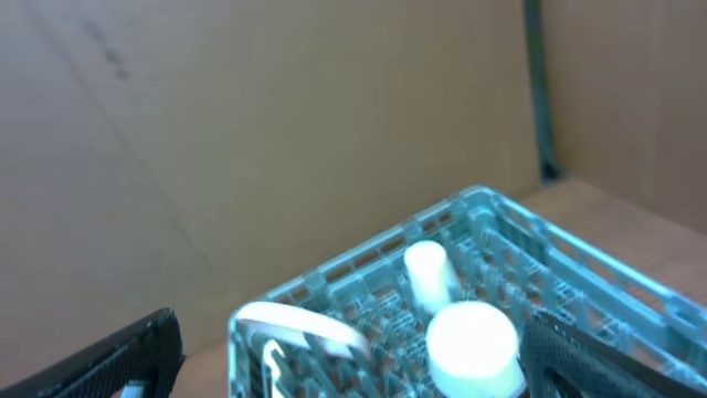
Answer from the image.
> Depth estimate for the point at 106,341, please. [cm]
7.3 cm.
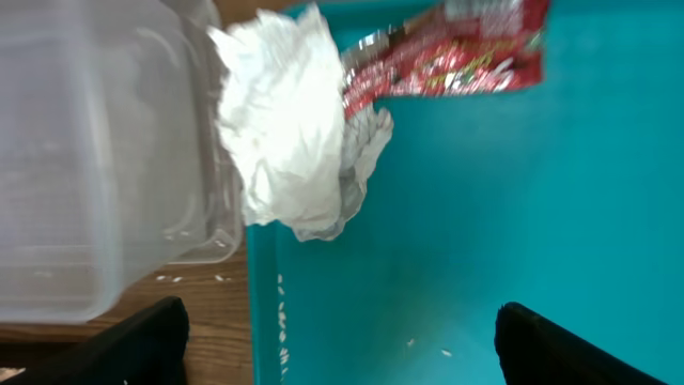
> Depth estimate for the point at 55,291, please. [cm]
29.7 cm.
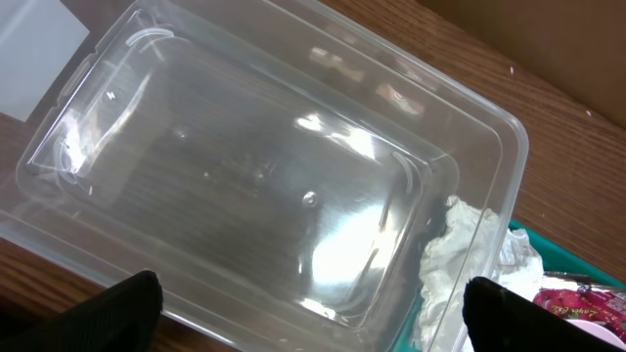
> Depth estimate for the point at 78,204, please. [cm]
24.4 cm.
